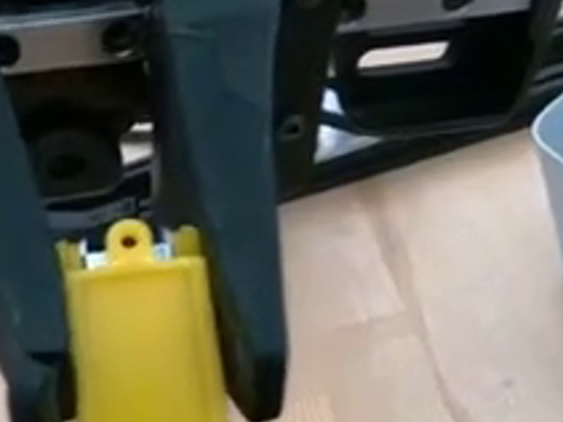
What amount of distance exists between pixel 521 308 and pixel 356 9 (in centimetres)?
28.4

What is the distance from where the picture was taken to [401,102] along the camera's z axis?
0.185m

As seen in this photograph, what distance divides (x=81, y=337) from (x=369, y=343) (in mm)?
340

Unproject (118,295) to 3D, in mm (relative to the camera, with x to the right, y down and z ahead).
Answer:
(-18, 9, 95)

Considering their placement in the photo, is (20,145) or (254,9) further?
(254,9)

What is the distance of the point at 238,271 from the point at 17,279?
25mm

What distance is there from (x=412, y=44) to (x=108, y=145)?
0.060 m

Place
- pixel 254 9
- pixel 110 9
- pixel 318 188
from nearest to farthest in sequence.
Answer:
pixel 254 9 < pixel 110 9 < pixel 318 188

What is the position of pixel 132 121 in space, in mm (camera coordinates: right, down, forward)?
(-30, -18, 171)

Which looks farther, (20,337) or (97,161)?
(97,161)

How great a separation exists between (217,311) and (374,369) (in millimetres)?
322

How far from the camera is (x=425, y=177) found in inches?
20.48

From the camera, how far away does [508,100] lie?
189 mm

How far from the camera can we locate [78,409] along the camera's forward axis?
0.091 meters

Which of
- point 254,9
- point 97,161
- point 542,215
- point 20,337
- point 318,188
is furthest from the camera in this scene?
point 318,188

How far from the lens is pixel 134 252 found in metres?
0.100

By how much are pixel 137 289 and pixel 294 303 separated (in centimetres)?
36.6

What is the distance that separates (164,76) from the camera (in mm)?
121

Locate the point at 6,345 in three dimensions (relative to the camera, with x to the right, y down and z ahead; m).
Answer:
(-0.030, 0.015, 0.091)

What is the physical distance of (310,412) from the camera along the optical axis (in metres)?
0.395

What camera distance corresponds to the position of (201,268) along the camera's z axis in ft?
0.322

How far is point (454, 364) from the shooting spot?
1.319 feet
